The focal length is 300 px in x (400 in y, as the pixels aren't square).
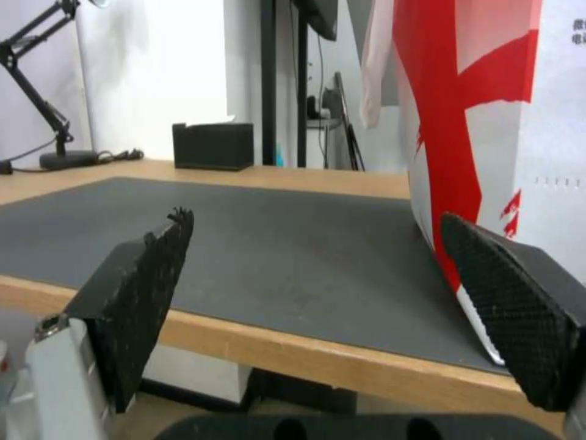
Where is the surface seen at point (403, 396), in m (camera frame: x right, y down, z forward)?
(0.086, 0.106, 0.235)

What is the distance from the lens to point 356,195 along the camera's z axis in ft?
1.983

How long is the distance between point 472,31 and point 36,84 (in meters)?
1.327

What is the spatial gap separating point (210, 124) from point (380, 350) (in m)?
0.696

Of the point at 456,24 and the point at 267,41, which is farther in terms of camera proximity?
the point at 267,41

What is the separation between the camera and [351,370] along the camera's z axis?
0.794ft

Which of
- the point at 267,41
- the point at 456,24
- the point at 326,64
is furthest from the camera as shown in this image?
the point at 326,64

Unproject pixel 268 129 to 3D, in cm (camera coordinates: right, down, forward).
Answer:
(-9.3, -23.3, 104.8)

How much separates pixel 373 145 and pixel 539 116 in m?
2.932

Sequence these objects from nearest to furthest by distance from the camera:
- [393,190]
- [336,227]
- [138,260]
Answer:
[138,260]
[336,227]
[393,190]

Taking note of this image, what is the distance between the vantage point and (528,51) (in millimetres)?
180

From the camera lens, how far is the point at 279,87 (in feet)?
4.077

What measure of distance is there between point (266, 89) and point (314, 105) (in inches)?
47.73

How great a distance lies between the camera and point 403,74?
284mm

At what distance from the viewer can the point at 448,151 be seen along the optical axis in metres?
0.229

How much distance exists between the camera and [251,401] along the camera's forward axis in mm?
1193

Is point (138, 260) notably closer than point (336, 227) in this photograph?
Yes

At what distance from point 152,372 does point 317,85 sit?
2.381 m

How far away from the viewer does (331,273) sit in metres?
0.337

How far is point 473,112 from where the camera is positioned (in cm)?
20.6

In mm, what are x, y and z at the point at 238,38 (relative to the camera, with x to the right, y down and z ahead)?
(-185, -439, 975)

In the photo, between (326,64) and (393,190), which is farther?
(326,64)

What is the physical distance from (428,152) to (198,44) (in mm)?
853
